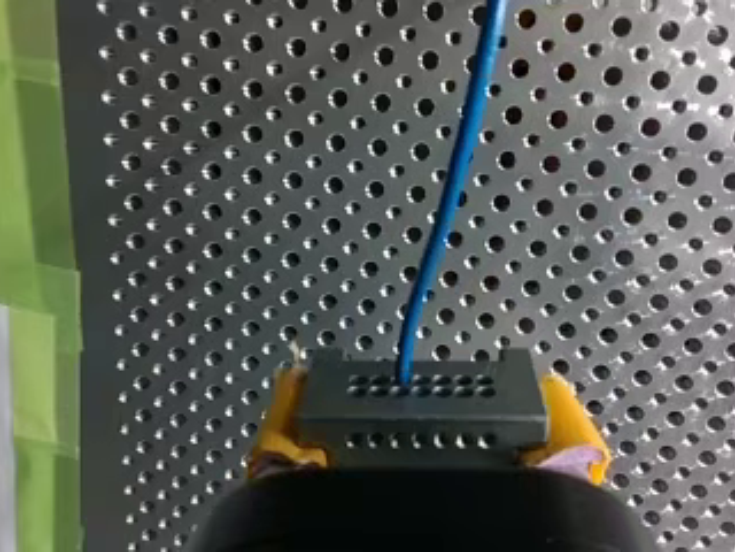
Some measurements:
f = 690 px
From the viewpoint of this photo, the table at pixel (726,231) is 31 cm away.
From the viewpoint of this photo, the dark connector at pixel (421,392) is 12 cm away.
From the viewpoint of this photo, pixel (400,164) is 33 cm away.
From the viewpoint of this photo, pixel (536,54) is 30 cm away.
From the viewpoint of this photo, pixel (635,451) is 35 cm away.
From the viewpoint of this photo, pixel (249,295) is 36 cm away.
